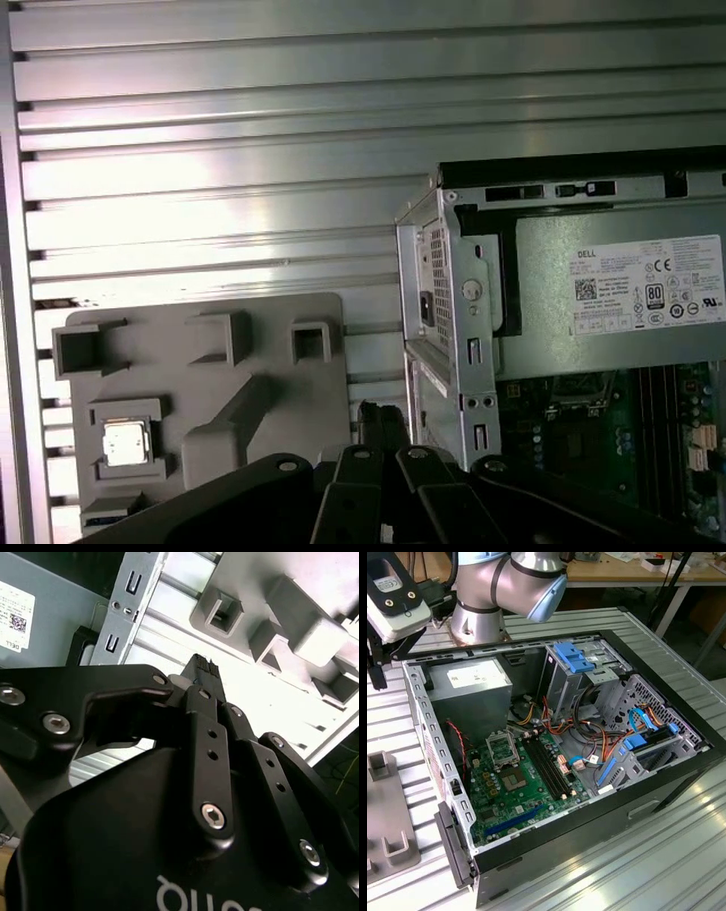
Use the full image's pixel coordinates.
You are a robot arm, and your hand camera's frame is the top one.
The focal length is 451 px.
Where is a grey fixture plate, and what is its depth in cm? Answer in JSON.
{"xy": [284, 375], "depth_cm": 36.0}
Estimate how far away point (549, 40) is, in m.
0.37
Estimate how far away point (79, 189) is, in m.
0.36
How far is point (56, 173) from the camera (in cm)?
35.8
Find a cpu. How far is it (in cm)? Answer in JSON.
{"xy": [126, 443], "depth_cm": 34.2}
